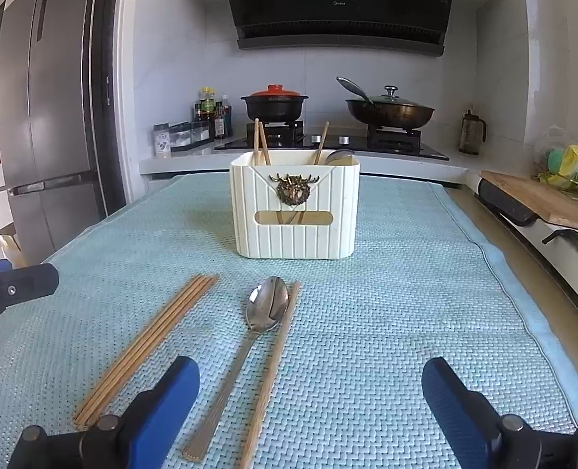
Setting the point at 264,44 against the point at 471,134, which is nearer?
the point at 471,134

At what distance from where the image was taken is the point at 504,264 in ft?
1.217

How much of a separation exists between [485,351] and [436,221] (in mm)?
343

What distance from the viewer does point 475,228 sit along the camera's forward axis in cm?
50.0

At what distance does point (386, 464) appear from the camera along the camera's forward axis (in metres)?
0.145

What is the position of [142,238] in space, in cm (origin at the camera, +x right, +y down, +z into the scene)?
(-25.3, 0.1, 48.6)

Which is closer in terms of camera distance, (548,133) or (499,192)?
(499,192)

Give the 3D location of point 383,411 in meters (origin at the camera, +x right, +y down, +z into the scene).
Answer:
(0.067, 0.126, 0.185)

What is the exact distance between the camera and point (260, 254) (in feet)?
1.311

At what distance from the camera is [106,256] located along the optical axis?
1.404 ft

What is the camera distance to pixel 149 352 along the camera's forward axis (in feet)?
0.796

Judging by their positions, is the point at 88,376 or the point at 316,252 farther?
the point at 316,252

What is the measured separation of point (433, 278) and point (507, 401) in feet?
0.642

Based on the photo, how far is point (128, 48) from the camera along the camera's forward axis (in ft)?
2.460

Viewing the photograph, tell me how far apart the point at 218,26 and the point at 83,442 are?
160.6 centimetres

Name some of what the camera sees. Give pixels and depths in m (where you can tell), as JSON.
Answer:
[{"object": "holder", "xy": [295, 239], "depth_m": 0.387}, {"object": "stove", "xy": [318, 143]}, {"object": "mat", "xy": [347, 342], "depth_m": 0.255}]

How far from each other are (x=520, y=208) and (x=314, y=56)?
111.3cm

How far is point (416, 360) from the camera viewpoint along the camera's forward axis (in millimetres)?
228
